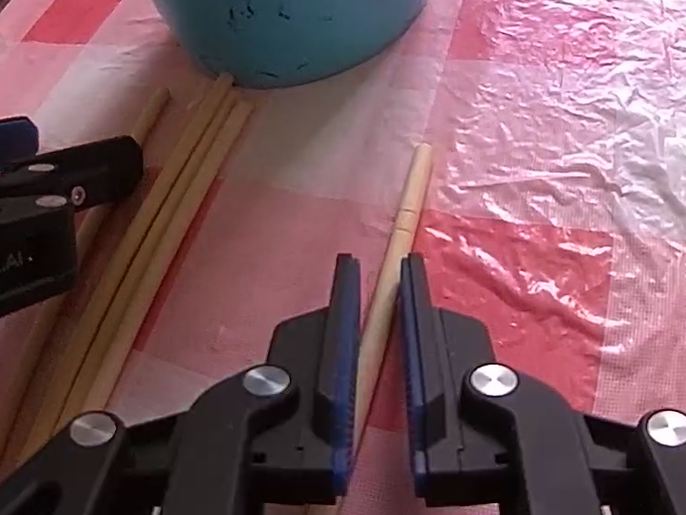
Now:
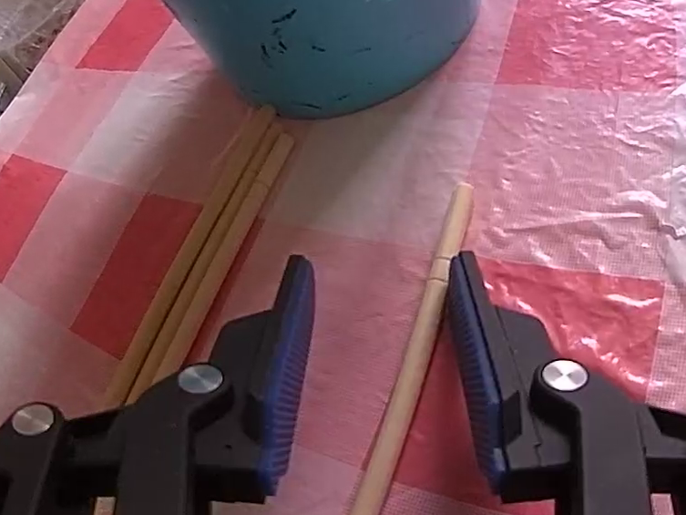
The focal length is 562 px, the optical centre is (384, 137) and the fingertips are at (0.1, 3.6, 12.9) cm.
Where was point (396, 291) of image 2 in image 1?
[359, 244]
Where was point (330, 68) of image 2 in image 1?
[293, 36]
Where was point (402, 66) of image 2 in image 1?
[360, 38]
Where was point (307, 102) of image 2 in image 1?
[266, 70]
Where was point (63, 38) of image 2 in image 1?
[6, 14]
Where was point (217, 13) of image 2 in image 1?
out of view
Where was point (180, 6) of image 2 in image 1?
out of view
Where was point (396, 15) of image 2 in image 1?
out of view
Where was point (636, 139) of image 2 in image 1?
[580, 110]
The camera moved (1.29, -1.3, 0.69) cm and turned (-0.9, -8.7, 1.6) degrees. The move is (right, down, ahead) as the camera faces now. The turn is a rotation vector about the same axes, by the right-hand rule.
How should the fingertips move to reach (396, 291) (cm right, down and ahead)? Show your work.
Match in image 1: (359, 244)
Lens distortion: small
With the camera's turn undone = (359, 244) rotated by (0.9, 8.7, -1.6) degrees = (447, 235)
Shift in y = 235 - 291 = -56 px
Pixels from centre = 235 - 137 = 98 px
Depth = (focal length · move down - pixels from centre · move ahead) / shift = (562 · (-1.3) - 98 · 0.69) / (-56) = (-730.6 - 67.62) / (-56) = -798.22 / (-56) = 14.3 cm
Right of the camera = (x - centre x) · depth / focal length = (396 - 384) · 14.3 / 562 = 0.3 cm
Down from the camera = (y - centre y) · depth / focal length = (291 - 137) · 14.3 / 562 = 3.9 cm
From the fingertips = (right, down, depth) - fingertips = (0.3, 3.9, 14.3) - (0.1, 3.6, 12.9) = (0.2, 0.3, 1.4) cm
Between the fingers? maybe
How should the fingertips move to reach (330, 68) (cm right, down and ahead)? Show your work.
Match in image 1: (293, 36)
Lens distortion: small
With the camera's turn undone = (293, 36) rotated by (0.9, 8.7, -1.6) degrees = (376, 30)
Shift in x = 376 - 330 = 46 px
Pixels from centre = 376 - 384 = -8 px
Depth = (focal length · move right - pixels from centre · move ahead) / shift = (562 · 1.29 - (-8) · 0.69) / 46 = (724.98 - (-5.52)) / 46 = 730.5 / 46 = 15.9 cm
Right of the camera = (x - centre x) · depth / focal length = (330 - 384) · 15.9 / 562 = -1.5 cm
Down from the camera = (y - centre y) · depth / focal length = (68 - 137) · 15.9 / 562 = -2.0 cm
From the fingertips = (right, down, depth) - fingertips = (-1.5, -2.0, 15.9) - (0.1, 3.6, 12.9) = (-1.6, -5.6, 3.0) cm
Between the fingers? no
